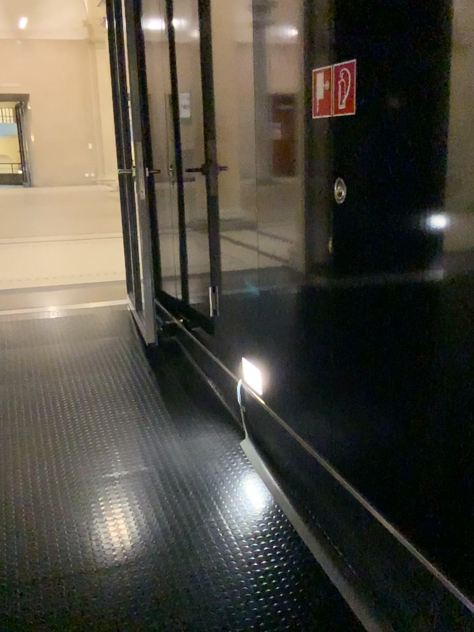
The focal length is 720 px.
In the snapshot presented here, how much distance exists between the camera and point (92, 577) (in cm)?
237

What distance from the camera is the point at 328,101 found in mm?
2172

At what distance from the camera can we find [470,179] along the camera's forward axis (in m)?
1.58

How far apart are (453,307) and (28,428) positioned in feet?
7.98

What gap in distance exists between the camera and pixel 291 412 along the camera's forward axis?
115 inches

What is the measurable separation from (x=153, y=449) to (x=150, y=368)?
1115mm

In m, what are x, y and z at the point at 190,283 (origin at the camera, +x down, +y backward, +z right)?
(-0.21, -4.61, -0.30)

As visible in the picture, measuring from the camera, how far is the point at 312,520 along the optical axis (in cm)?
267

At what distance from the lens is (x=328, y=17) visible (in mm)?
2156

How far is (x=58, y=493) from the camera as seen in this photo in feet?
9.46

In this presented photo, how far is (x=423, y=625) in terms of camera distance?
199 centimetres

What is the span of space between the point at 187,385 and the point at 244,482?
113cm

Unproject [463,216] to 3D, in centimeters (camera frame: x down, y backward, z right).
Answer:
(-22, -161, 51)

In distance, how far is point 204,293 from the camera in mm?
4521

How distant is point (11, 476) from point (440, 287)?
81.2 inches

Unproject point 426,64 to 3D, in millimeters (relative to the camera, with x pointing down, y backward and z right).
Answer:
(-600, -1717, 453)
